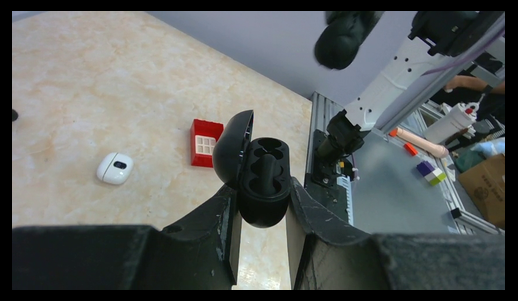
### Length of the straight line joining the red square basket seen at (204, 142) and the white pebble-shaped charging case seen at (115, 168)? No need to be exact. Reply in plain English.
Around 18 centimeters, point to point.

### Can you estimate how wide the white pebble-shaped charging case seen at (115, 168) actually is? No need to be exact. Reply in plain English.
Close to 5 centimeters.

